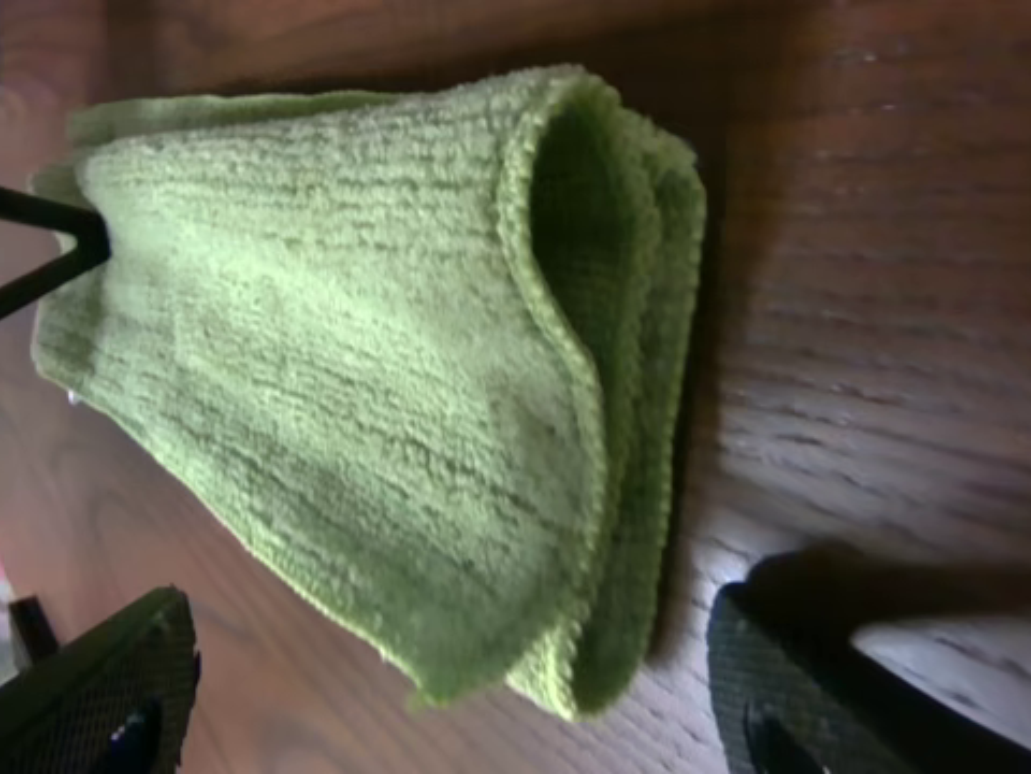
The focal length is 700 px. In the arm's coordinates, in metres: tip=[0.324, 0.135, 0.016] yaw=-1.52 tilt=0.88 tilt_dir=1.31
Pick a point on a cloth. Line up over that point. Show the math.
Cloth: at (372, 332)
Spot straight below the gripper: (522, 603)
Gap right in the image ≈ -0.040 m
Gap up in the image ≈ 0.037 m
Image right, in the arm's axes = (cos(yaw), sin(yaw)) = (cos(-1.52), sin(-1.52)) = (0.051, -0.999)
Image up, in the arm's axes = (-sin(yaw), cos(yaw)) = (0.999, 0.051)
Move = gap right × image right + gap up × image up = -0.040 × (0.051, -0.999) + 0.037 × (0.999, 0.051) = (0.035, 0.042) m
Target = tip + move = (0.324, 0.135) + (0.035, 0.042) = (0.359, 0.177) m
Distance to move = √(0.035² + 0.042²) = 0.055 m
Already lined up (within 0.02 m)? 0.055 ≥ 0.02, so no
